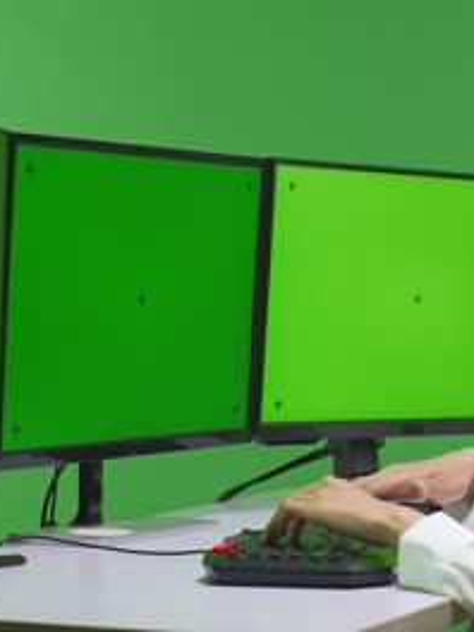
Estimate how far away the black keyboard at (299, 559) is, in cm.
164.8
